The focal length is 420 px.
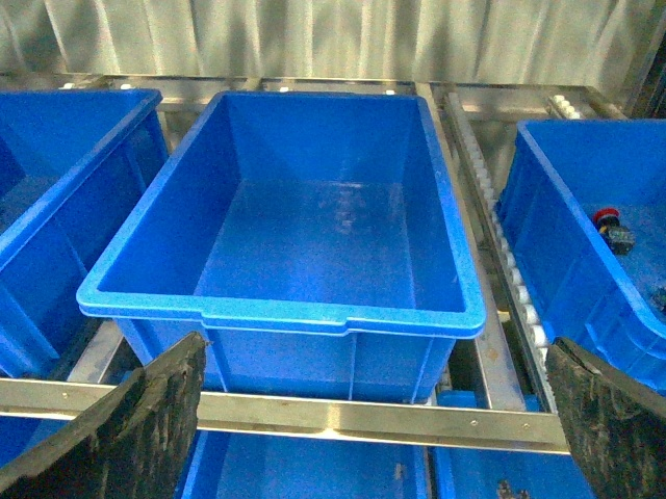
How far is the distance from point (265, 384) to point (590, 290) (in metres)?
0.363

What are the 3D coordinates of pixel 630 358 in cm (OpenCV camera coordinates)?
(28.2, 9.8, 39.3)

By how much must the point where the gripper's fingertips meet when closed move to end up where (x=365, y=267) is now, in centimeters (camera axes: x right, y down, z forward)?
(3.8, -0.3, 52.2)

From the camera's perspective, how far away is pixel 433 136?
24.19 inches

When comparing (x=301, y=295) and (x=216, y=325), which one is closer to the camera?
(x=216, y=325)

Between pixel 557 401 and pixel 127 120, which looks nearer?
pixel 557 401

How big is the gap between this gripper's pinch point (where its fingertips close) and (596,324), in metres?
0.433

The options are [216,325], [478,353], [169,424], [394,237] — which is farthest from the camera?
[394,237]

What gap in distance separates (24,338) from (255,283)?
10.72 inches

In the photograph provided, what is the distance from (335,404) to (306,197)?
45.9cm

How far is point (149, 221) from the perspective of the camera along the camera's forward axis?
458 millimetres

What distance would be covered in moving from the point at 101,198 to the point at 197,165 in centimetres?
13.4

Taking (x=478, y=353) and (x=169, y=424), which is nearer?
(x=169, y=424)

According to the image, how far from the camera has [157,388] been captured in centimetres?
8.0

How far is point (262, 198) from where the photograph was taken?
771mm

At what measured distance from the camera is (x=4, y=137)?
779 millimetres

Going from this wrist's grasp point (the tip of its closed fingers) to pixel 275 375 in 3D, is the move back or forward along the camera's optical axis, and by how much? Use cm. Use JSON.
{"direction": "forward", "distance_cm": 32.6}

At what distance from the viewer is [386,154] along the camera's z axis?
30.40 inches

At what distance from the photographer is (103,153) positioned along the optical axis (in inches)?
21.83

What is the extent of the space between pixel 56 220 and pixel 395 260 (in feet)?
1.470

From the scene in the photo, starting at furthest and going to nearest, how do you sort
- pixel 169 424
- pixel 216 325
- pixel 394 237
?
pixel 394 237 > pixel 216 325 > pixel 169 424

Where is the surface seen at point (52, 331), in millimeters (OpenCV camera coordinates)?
(-327, 88, 478)

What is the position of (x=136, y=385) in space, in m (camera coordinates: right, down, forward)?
(-0.037, 0.024, 0.078)

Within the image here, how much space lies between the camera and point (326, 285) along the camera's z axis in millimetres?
594

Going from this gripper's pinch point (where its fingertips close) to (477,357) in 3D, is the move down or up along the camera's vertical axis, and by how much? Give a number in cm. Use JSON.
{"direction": "down", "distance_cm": 9.6}

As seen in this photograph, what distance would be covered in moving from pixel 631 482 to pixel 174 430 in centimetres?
8.6

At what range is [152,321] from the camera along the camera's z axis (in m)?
0.386
